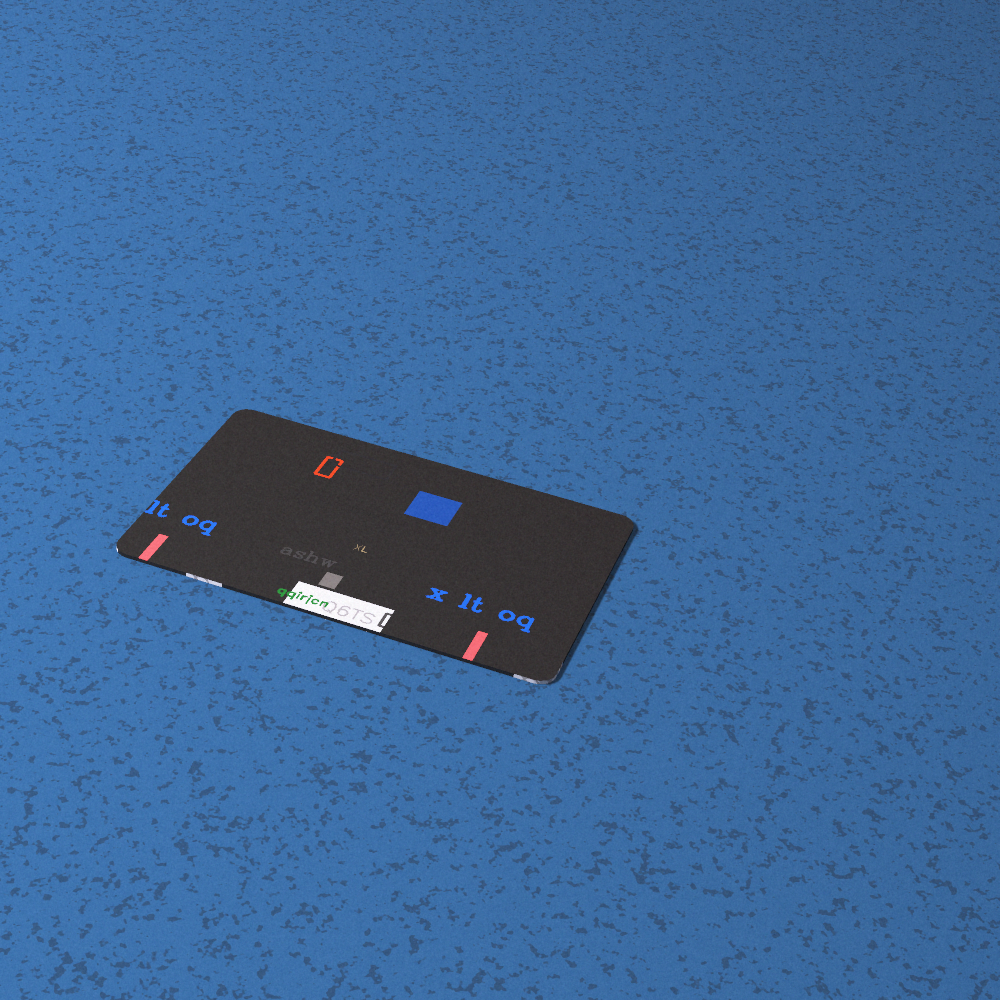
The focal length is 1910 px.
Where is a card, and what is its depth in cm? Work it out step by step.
Position in the image: (384, 543)
Edge pixels: (177, 475), (593, 603)
Size in pixels = √((593 − 177)² + (603 − 475)²) = 435 px
True size ≈ 8.6 cm
Distance from the camera = focal length × true size / size in pixels = 1910 × 8.6 / 435 = 37.8 cm
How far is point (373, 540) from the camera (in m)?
0.361
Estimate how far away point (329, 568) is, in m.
0.353
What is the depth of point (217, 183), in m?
0.474
